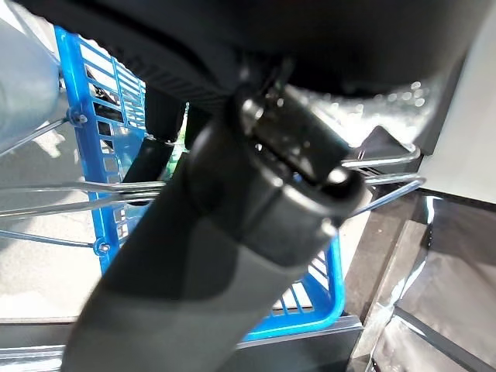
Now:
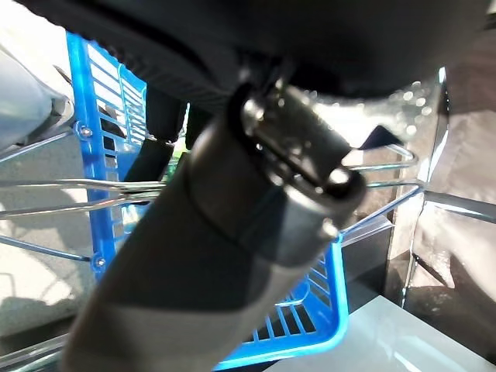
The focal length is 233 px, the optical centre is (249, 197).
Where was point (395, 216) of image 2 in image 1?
[367, 320]
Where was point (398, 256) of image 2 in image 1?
[360, 357]
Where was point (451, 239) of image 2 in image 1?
[407, 357]
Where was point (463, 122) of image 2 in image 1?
[439, 260]
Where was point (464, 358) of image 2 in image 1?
out of view
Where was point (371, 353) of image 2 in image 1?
out of view
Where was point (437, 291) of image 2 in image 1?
out of view
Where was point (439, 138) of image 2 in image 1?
[417, 265]
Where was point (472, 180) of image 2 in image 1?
[435, 311]
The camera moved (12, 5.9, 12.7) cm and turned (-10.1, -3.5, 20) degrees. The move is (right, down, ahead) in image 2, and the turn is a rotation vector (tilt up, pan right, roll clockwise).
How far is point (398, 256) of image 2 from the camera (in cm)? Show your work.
In image 1: (360, 357)
Lens distortion: small
With the camera's turn undone = (360, 357) rotated by (10.1, 3.5, -20) degrees = (407, 262)
Shift in x = 407 − 398 = 9 px, too small to triangulate
Estimated depth ≈ 90.9 cm
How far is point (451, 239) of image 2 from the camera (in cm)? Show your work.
In image 1: (407, 357)
Lens distortion: small
With the camera's turn undone = (407, 357) rotated by (10.1, 3.5, -20) degrees = (453, 248)
Shift in y = 248 − 239 = 9 px, too small to triangulate
Estimated depth ≈ 85.8 cm
